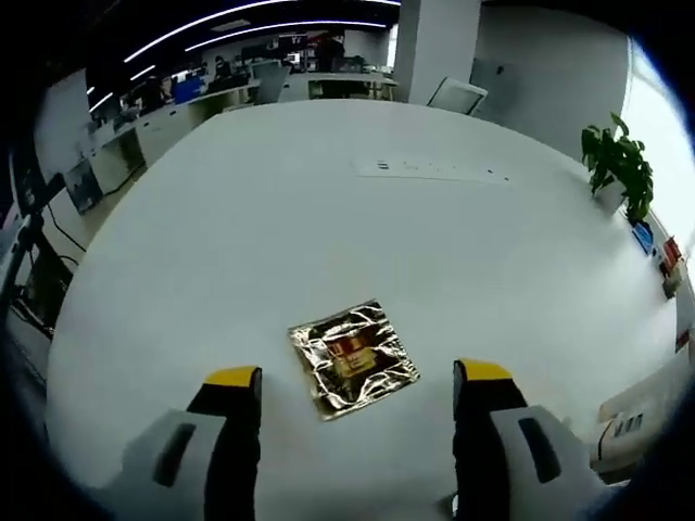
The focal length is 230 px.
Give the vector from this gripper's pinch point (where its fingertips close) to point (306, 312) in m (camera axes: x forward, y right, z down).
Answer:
(0.026, -0.028, -0.015)

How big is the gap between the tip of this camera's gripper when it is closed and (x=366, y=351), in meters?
0.016

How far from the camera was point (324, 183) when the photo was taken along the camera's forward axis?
256 mm

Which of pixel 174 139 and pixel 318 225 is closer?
pixel 318 225

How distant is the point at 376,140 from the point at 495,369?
0.389 meters

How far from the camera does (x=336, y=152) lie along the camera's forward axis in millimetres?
319

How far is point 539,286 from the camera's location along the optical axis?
0.556 feet

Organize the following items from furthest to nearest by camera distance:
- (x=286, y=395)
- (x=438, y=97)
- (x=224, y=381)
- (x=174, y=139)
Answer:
(x=174, y=139) → (x=438, y=97) → (x=286, y=395) → (x=224, y=381)

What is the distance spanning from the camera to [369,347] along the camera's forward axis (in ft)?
0.442

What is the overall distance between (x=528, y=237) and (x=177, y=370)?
0.368m

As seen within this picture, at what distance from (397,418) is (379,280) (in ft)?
0.324

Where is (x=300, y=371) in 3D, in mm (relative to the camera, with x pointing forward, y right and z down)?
(123, -31, 67)

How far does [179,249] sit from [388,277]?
201mm

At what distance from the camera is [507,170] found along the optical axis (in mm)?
350

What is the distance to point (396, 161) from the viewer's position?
0.310m

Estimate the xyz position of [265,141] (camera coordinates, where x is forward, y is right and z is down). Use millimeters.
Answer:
(359, -158, -218)

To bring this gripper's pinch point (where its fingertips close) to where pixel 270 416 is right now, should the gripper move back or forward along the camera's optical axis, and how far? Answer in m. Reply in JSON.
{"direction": "back", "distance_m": 0.022}

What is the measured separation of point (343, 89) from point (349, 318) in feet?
10.259

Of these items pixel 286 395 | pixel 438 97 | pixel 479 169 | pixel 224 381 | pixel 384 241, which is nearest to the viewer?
pixel 224 381

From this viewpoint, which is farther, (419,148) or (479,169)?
(419,148)

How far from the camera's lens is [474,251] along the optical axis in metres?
0.195

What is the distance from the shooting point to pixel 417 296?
16.2 centimetres

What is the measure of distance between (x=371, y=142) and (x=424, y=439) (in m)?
0.401

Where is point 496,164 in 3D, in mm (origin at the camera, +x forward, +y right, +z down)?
(362, 291, -192)

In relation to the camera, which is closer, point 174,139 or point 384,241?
point 384,241

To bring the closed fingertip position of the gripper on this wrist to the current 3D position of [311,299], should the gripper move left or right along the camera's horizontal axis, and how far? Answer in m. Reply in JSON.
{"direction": "left", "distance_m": 0.026}

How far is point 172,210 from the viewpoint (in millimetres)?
225
